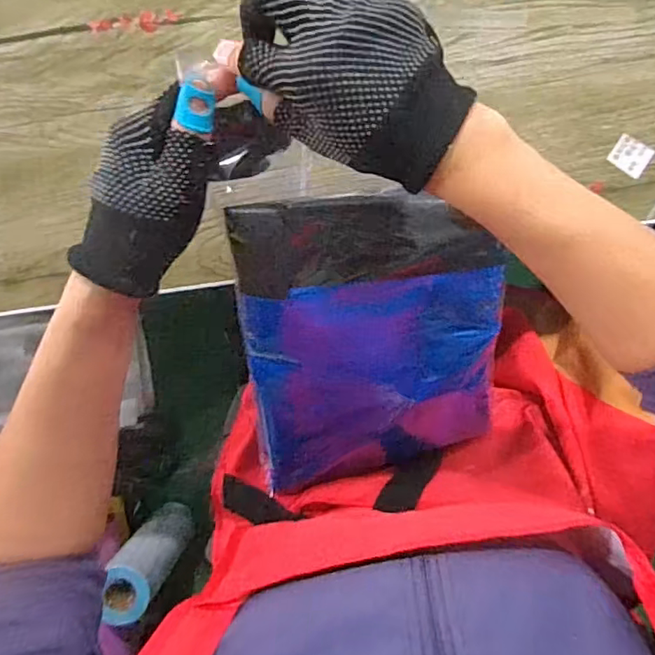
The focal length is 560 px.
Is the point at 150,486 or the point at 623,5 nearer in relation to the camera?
the point at 623,5

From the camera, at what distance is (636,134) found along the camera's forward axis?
1.397ft

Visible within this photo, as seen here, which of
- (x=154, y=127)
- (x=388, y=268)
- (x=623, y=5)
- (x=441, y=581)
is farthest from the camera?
(x=623, y=5)

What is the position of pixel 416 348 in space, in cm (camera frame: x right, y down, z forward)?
(6.6, 1.4, 40.4)

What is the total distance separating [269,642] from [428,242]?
0.24 meters

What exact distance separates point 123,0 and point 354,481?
1.433 ft

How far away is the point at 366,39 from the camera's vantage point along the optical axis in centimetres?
25.2

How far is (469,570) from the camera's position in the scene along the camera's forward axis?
10.63 inches

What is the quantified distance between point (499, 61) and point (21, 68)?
384mm

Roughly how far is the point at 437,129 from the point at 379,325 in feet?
0.53

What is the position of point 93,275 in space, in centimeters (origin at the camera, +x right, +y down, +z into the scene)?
(-12.2, -2.8, 30.5)

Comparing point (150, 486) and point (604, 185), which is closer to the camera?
point (604, 185)

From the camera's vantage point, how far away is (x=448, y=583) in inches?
10.42

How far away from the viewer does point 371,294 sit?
0.38m

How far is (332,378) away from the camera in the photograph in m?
0.42

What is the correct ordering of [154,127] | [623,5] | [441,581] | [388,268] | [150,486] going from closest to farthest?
1. [441,581]
2. [154,127]
3. [388,268]
4. [623,5]
5. [150,486]

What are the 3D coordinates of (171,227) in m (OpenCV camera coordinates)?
(-0.081, -0.054, 0.301)

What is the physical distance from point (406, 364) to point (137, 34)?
1.116 feet

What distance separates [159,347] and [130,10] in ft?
1.88

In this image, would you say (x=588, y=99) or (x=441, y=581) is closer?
(x=441, y=581)

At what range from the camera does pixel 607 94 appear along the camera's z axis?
424 mm

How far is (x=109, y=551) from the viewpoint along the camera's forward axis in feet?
2.65

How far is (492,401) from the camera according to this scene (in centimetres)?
53.0
